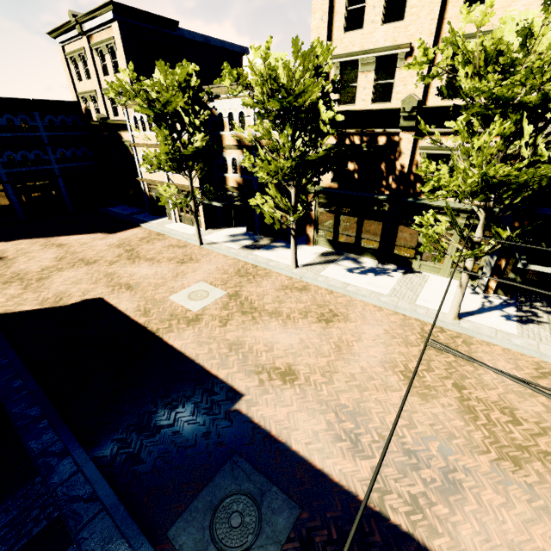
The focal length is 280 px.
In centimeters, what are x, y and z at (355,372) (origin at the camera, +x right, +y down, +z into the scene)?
(274, 330, 938)

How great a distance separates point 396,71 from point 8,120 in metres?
30.7

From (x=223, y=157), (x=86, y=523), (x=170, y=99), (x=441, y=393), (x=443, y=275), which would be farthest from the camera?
(x=223, y=157)

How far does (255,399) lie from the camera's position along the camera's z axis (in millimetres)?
8500

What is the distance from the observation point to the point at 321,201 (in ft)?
57.2

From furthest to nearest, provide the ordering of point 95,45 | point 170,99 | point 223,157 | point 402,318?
point 95,45
point 223,157
point 170,99
point 402,318

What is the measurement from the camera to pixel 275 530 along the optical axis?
5.70m

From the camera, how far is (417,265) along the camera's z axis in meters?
15.4

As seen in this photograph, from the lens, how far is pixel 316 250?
59.9 ft

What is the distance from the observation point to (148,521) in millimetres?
5883

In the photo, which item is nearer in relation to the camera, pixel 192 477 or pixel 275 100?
pixel 192 477

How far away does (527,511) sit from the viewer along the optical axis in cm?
595

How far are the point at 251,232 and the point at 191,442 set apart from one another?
643 inches

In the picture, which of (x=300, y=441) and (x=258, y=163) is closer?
(x=300, y=441)

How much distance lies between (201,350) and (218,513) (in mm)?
5210

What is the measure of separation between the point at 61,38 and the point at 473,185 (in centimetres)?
3502

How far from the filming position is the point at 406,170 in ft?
45.3

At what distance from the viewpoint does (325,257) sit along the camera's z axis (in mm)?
17281

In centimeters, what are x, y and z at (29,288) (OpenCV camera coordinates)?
(-1301, 71, 1459)

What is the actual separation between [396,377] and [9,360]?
13.6m

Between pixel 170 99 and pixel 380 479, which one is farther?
pixel 170 99

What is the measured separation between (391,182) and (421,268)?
4993 millimetres

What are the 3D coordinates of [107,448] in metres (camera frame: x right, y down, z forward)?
(-4.43, 4.54, 7.25)
